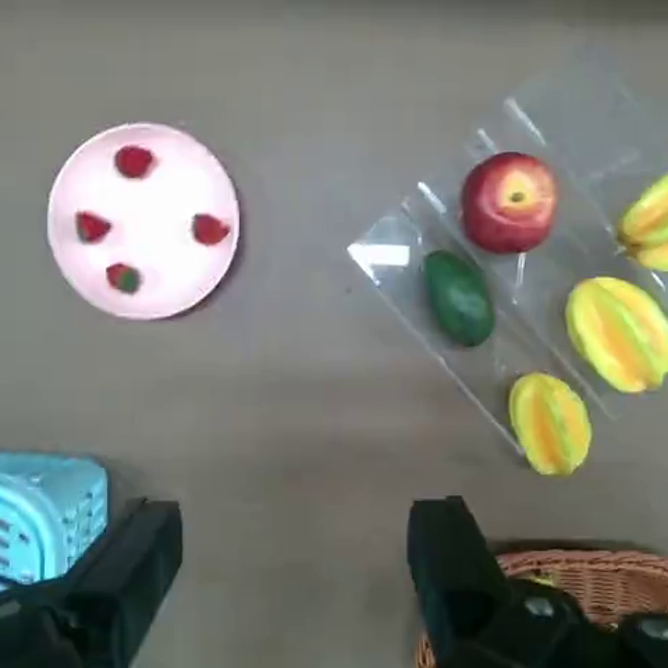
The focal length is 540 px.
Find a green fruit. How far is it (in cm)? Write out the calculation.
Location: (459, 297)
Edge pixels: (442, 250), (474, 346)
Size in pixels = sqrt((474 - 442)^2 + (346 - 250)^2) = 101 px
Actual size ≈ 9.5 cm
Depth = focal length * actual size / size in pixels = 540 * 9.5 / 101 = 50.8 cm
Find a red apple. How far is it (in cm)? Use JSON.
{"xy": [510, 201], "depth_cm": 41.4}
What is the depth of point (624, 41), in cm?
55.0
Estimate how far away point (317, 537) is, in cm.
60.7
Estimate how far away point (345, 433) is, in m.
0.594
